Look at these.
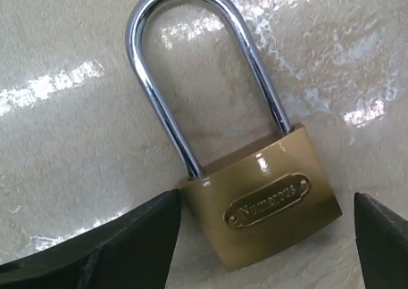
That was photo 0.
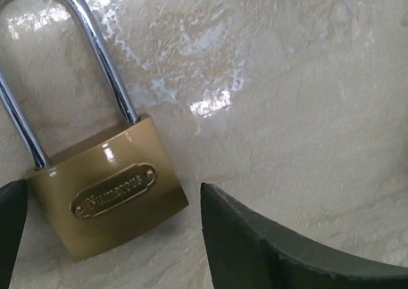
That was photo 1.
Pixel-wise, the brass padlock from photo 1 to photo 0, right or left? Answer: right
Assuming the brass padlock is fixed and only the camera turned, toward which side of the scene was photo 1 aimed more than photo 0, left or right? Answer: right
